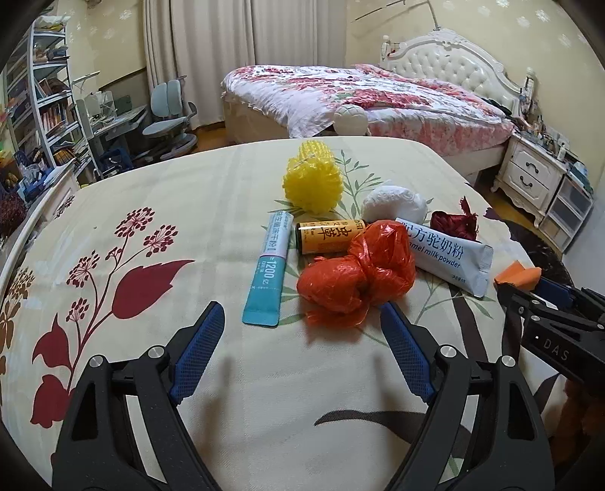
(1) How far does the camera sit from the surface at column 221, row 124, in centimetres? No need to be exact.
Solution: 244
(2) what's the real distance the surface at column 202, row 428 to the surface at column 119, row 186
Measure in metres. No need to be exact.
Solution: 0.38
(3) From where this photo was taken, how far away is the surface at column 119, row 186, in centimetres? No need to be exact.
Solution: 29
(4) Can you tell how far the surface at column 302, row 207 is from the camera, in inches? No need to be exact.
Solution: 8
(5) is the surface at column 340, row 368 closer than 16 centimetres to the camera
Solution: Yep
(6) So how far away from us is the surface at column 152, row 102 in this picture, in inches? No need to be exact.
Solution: 66
